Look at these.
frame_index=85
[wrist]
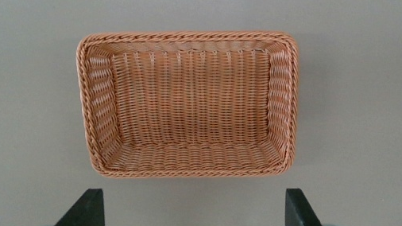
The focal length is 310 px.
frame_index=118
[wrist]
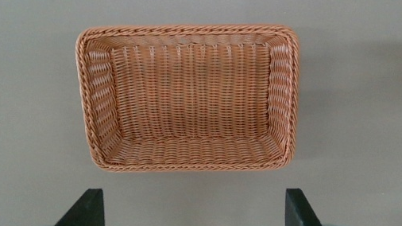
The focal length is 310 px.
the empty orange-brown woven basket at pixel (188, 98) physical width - 0.24 m
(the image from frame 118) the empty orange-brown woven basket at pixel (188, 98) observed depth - 0.55 m
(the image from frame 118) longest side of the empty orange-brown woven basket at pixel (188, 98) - 0.34 m
